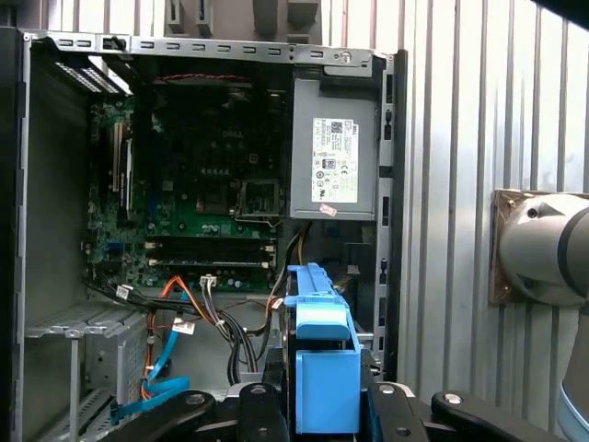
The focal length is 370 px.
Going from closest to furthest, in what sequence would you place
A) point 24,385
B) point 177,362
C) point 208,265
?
point 24,385 < point 208,265 < point 177,362

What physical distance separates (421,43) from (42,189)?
507 mm

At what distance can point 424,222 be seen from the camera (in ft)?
1.675

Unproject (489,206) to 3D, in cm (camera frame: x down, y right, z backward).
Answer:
(-2.6, 27.9, -51.4)

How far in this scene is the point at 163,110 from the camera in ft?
1.534

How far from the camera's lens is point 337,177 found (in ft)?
1.114

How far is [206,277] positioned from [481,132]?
42.7 cm

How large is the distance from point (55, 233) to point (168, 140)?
0.171 meters

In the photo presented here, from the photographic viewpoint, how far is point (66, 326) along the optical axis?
344mm

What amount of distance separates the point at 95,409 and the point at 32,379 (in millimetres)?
82

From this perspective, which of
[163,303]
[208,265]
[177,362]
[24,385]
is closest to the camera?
[24,385]

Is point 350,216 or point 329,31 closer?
point 350,216

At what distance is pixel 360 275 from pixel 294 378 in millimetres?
235

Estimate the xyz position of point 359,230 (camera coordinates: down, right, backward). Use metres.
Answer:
(0.007, 0.090, -0.493)

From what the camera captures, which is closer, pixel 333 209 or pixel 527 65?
pixel 333 209

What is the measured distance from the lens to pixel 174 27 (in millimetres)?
464

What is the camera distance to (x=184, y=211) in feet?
1.544

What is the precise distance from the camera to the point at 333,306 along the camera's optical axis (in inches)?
5.12

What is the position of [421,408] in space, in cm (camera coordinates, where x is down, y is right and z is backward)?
(5.6, 3.9, -11.1)

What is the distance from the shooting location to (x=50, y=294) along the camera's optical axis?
39.0 cm

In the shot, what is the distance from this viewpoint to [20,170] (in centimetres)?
31.1

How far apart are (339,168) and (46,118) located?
0.304 m

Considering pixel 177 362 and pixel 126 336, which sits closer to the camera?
pixel 126 336
